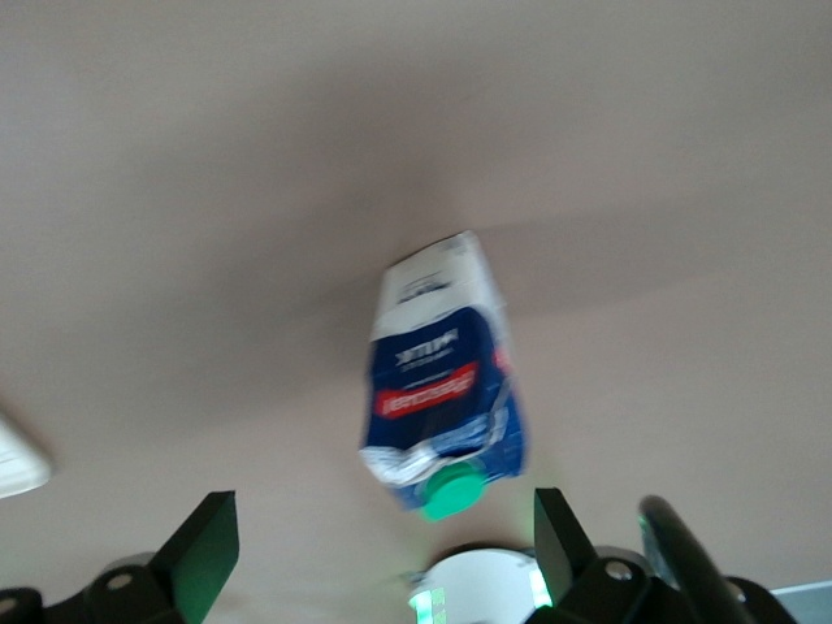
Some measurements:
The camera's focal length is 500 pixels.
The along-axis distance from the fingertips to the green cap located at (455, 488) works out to 0.081 metres.
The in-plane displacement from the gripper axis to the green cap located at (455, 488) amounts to 0.030 metres to the right and 0.036 metres down.
